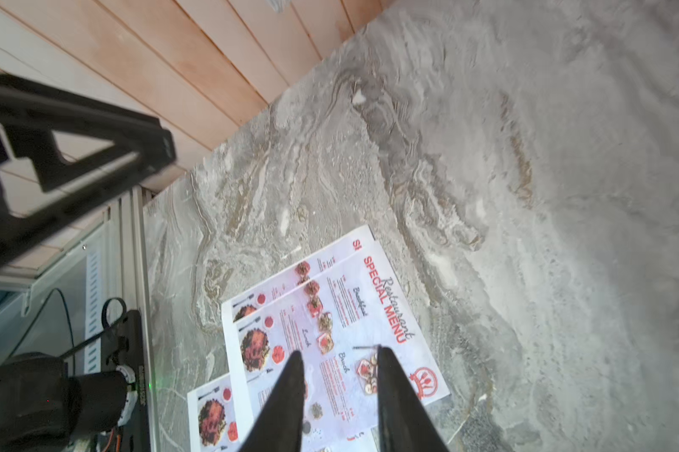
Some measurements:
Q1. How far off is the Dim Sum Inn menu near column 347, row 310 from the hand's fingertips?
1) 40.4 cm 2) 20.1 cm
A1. 2)

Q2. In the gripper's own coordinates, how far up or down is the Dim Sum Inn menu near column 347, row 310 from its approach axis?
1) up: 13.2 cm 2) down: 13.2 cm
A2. 2)

